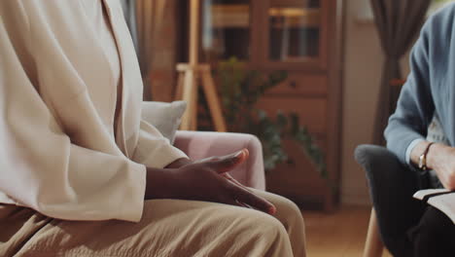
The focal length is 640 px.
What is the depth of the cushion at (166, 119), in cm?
192.5
